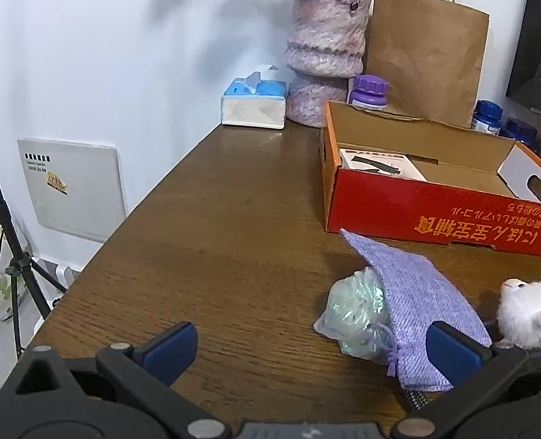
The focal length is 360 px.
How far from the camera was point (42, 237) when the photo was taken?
43.93 inches

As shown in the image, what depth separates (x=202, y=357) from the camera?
0.723ft

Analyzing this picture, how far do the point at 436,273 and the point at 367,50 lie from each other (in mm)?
455

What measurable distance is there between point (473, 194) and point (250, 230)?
0.699 feet

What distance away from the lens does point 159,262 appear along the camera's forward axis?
0.294m

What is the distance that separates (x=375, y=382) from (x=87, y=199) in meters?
0.971

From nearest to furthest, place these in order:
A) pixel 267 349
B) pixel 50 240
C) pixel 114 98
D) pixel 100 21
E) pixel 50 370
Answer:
pixel 50 370, pixel 267 349, pixel 100 21, pixel 114 98, pixel 50 240

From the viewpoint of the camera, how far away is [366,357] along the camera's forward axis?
0.217 m

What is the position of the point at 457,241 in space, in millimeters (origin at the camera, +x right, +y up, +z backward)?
(190, -21, -331)

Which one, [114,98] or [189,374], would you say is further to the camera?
[114,98]

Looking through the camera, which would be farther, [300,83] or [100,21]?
[100,21]

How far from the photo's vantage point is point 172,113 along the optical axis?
0.759m

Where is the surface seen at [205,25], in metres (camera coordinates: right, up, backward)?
(-0.139, 0.387, -0.637)

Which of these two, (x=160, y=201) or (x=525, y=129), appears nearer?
(x=160, y=201)

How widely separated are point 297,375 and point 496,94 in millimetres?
646

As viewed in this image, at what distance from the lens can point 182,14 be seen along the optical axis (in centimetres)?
63.1

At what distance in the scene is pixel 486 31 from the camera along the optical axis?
0.467 metres

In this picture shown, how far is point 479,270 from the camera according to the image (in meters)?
0.306

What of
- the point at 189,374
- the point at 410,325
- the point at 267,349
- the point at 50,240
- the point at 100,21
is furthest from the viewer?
the point at 50,240

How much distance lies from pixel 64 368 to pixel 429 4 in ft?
2.054

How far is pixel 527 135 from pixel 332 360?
584mm

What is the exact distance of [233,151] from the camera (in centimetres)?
48.4

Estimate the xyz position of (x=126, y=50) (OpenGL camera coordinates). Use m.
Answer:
(-0.332, 0.378, -0.695)
